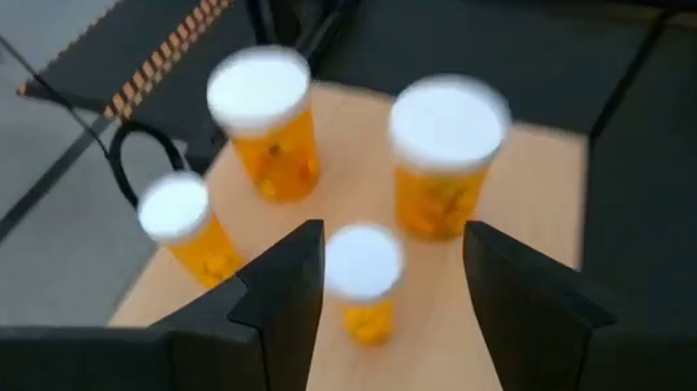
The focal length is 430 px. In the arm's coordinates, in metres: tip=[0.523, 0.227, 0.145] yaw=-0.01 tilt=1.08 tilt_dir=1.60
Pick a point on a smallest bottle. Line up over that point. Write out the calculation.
Smallest bottle: at (365, 279)
Spot straight below the gripper: (394, 365)
Offset right in the picture ≈ -0.008 m
Offset up in the picture ≈ 0.009 m
Picture right, in the arm's axes = (cos(yaw), sin(yaw)) = (cos(-0.01), sin(-0.01)) = (1.000, -0.010)
Picture up, in the arm's axes = (-sin(yaw), cos(yaw)) = (0.010, 1.000)
Move = offset right × picture right + offset up × picture up = -0.008 × (1.000, -0.010) + 0.009 × (0.010, 1.000) = (-0.008, 0.009) m
Goal = tip + move = (0.523, 0.227) + (-0.008, 0.009) = (0.515, 0.236) m
Distance to move = √((-0.008)² + 0.009²) = 0.012 m
Already lined up (within 0.02 m)? 0.012 < 0.02, so yes
